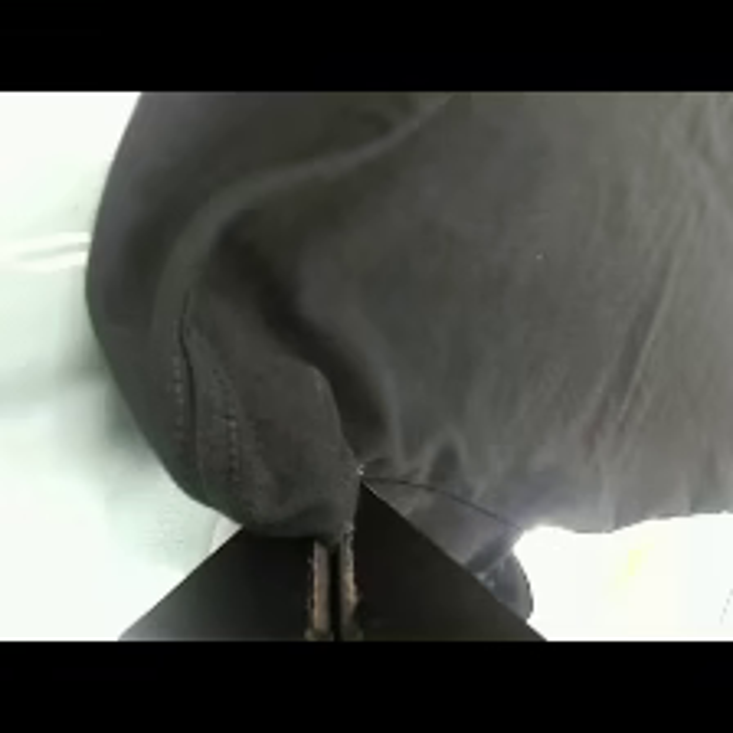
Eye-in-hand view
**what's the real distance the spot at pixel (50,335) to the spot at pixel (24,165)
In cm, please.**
approx. 3.2 centimetres

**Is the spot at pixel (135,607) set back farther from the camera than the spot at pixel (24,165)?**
yes

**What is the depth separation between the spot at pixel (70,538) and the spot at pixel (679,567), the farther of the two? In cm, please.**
approx. 35.8 centimetres

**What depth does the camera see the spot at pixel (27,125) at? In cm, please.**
approx. 14.1 centimetres

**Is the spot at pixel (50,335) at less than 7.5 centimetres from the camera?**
no

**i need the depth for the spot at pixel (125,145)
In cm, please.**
approx. 15.5 centimetres

